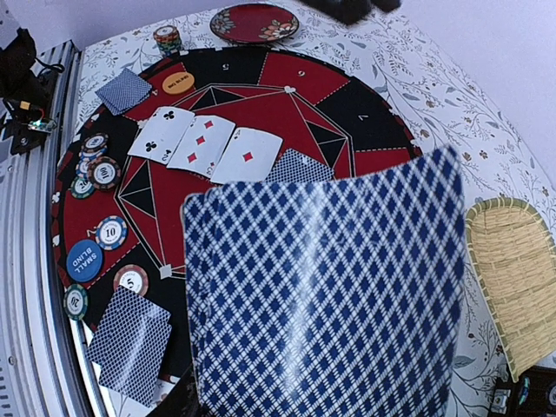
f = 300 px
The surface at x=343, y=247 has a depth from the camera of 6.1 centimetres.
The surface at x=51, y=29 sits deeper in the scene than the surface at x=156, y=134, by 8.3 centimetres.
The surface at x=36, y=129 lies at roughly 32.7 centimetres from the camera.
The scene depth at the surface at x=195, y=226 is 6.9 centimetres.
The z-distance from the camera to the surface at x=454, y=107 is 41.6 centimetres.
The z-distance from the camera to the surface at x=74, y=159 is 32.6 centimetres.
The surface at x=454, y=107 lies at a distance from the surface at x=51, y=29 of about 81.2 centimetres.
